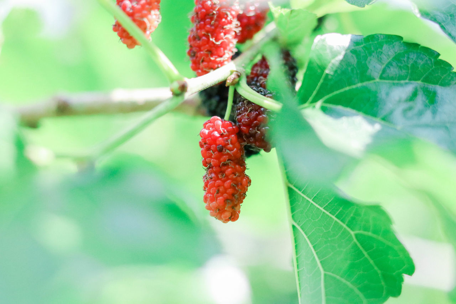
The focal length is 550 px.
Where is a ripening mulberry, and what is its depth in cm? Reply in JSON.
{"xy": [223, 169], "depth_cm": 13.0}
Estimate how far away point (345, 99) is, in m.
0.128
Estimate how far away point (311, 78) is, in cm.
13.2
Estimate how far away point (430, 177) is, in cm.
10.5
